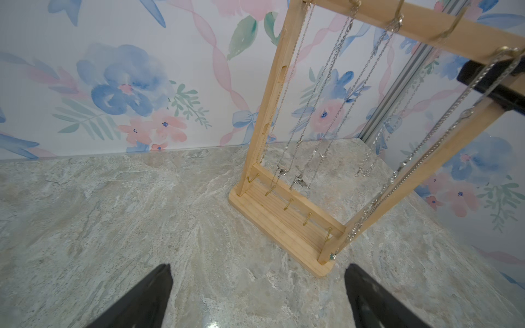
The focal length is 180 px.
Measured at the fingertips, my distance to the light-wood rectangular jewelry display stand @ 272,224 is 30 centimeters.
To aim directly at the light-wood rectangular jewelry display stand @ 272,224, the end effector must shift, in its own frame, down.
